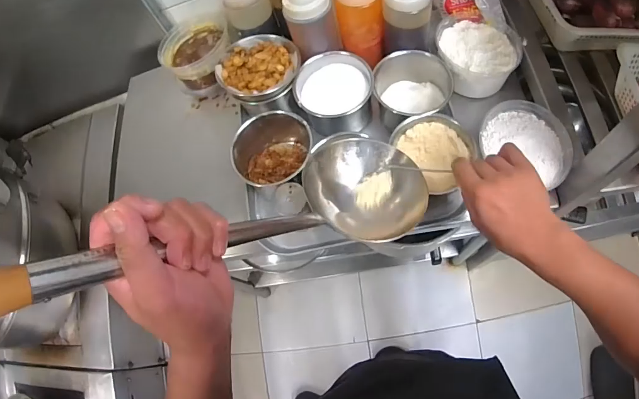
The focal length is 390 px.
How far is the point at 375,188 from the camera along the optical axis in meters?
0.472

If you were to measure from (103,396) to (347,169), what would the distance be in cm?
71.4

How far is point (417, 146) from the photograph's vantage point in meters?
0.547

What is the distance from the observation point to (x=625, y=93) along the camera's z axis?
47.9 cm

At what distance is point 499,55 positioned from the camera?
0.577 meters

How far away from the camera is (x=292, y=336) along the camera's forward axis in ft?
4.522

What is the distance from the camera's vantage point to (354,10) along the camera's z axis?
538 millimetres

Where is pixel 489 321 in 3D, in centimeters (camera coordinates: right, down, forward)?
(61.1, 43.9, 125.9)

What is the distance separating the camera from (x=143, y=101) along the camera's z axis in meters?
0.747

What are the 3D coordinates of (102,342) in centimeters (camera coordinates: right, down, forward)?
(-47.8, 29.8, 70.4)

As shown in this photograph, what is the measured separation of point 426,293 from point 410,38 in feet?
3.348

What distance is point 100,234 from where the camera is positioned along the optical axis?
0.673ft

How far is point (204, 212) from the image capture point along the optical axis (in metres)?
0.259

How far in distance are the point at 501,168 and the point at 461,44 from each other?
1.054 feet

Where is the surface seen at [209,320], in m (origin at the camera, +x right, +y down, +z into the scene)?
(-0.072, 0.076, 0.234)
